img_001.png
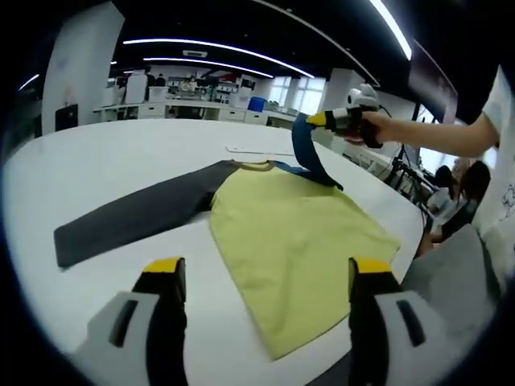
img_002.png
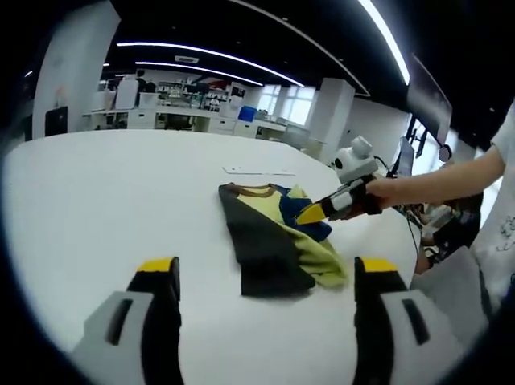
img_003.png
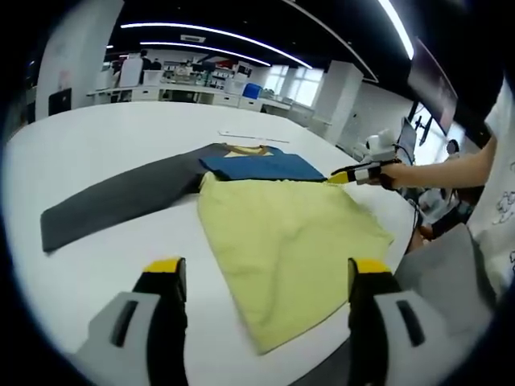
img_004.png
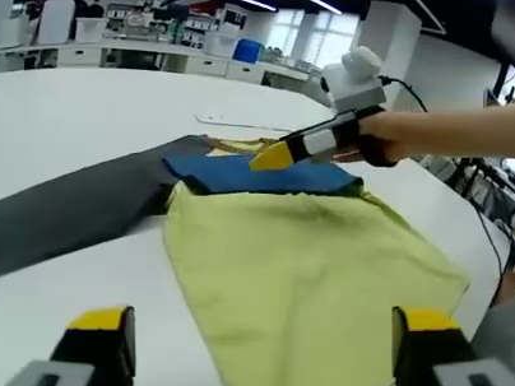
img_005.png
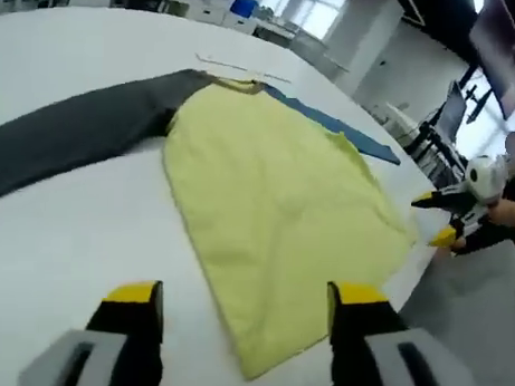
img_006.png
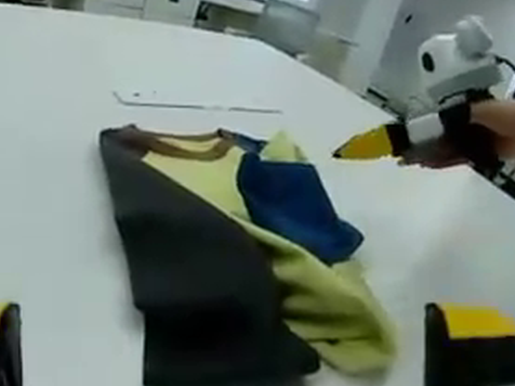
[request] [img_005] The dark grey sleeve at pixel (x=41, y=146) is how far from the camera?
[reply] 15.3 centimetres
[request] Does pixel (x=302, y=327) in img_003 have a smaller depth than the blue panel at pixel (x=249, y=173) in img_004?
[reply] yes
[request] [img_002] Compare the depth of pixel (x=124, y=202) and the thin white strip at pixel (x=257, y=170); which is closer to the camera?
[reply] pixel (x=124, y=202)
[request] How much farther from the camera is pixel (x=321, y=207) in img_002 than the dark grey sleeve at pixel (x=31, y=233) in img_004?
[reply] 8.4 centimetres
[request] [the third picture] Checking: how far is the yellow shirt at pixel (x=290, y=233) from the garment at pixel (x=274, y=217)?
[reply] 3.7 centimetres
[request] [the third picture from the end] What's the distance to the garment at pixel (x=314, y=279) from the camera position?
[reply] 24.6 centimetres
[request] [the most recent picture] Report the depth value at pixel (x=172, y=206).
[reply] 27.9 centimetres
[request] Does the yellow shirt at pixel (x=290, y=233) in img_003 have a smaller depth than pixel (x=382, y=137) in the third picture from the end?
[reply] yes
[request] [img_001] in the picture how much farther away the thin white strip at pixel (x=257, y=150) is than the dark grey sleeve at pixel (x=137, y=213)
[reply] 42.1 centimetres
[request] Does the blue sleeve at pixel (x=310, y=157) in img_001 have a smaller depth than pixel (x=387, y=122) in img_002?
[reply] yes
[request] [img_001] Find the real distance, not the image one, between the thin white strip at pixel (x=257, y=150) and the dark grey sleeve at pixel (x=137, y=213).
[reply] 49.3 centimetres
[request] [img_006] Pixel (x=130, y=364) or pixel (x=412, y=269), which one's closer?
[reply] pixel (x=130, y=364)
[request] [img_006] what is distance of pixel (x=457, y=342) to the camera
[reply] 9.0 centimetres
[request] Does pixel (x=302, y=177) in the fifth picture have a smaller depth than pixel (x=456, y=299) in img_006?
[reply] yes
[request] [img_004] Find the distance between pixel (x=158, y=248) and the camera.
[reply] 22.9 centimetres
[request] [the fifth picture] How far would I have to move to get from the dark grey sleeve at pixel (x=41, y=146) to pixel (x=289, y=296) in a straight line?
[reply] 26.9 centimetres
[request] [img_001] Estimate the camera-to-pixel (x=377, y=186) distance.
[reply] 65.7 centimetres
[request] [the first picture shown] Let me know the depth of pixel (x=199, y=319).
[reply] 12.3 centimetres
